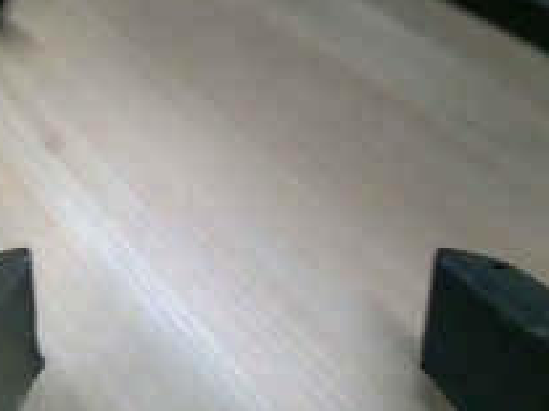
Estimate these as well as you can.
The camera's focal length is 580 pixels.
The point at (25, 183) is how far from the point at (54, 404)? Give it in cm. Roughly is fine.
6 cm.
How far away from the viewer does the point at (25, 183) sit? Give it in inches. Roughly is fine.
5 in.
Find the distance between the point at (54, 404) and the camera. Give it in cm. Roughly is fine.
10 cm.
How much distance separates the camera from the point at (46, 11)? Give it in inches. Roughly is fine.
7 in.
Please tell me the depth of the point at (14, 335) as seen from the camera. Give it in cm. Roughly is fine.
8 cm.
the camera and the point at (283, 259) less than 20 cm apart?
Yes.
